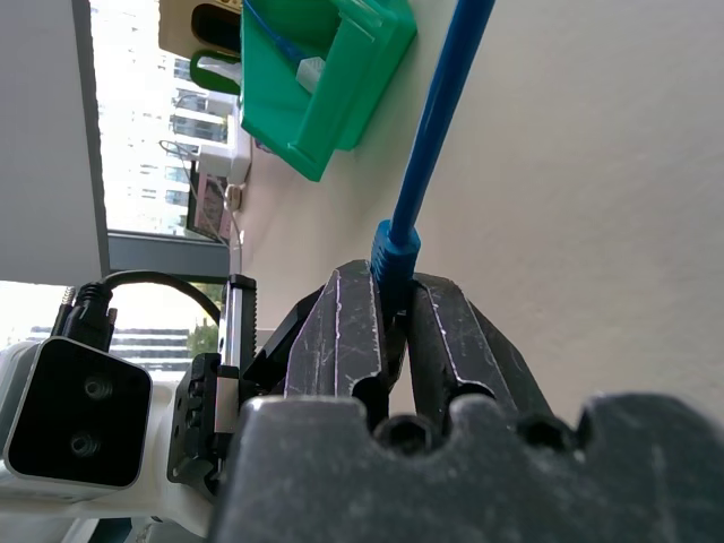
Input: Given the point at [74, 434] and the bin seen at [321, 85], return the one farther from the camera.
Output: The bin seen at [321, 85]
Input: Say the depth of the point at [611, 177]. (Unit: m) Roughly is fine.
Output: 0.13 m
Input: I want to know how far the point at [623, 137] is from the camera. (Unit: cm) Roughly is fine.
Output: 12 cm
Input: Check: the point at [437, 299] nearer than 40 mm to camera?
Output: No
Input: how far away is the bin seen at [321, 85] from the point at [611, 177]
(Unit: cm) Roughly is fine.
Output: 18 cm
